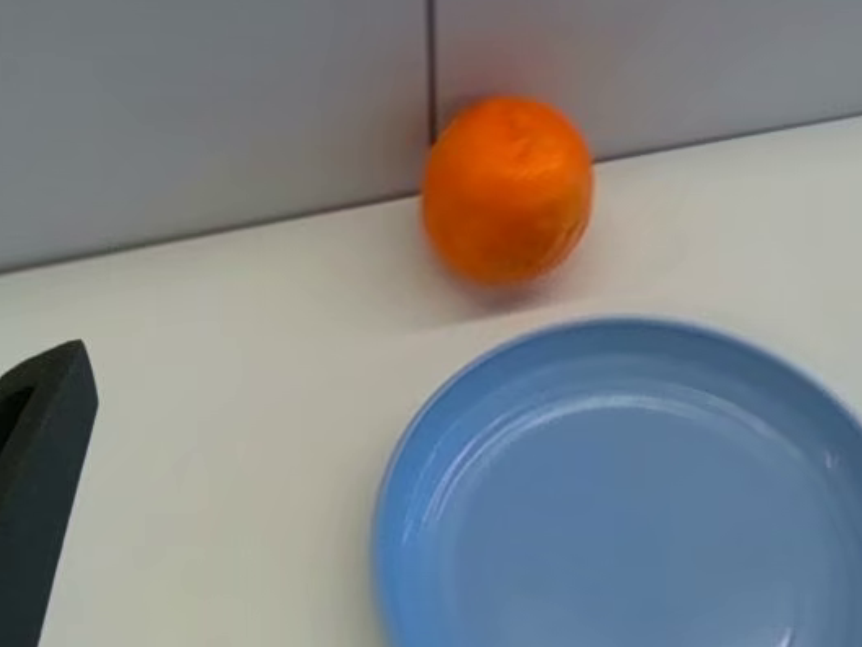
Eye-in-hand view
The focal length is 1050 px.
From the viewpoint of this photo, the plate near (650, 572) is 40.0 cm away.
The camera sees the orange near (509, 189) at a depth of 42.2 cm.
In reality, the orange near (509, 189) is 7.1 cm wide.
